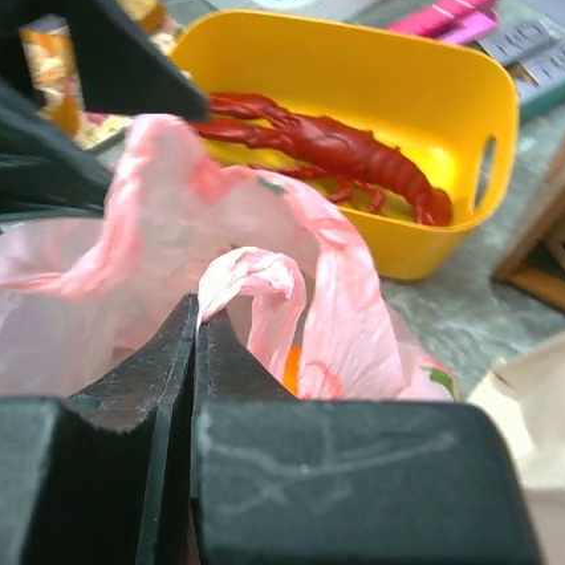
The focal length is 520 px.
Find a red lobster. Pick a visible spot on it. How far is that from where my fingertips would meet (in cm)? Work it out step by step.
Where the fingertips would meet: pixel (200, 308), depth ≈ 14.9 cm
Red lobster: pixel (337, 150), depth ≈ 48.7 cm
Ahead = object depth - fingertip depth = 48.7 - 14.9 = 33.8 cm
Right of the fingertips ≈ 11.6 cm
Down from the fingertips ≈ -10.5 cm
Distance = √(ahead² + right² + down²) = √(33.8² + 11.6² + (-10.5)²) = 37.2 cm
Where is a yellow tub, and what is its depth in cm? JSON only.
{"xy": [440, 101], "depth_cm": 51.5}
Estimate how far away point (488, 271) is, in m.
0.488
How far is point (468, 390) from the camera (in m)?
0.435
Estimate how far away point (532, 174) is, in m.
0.537
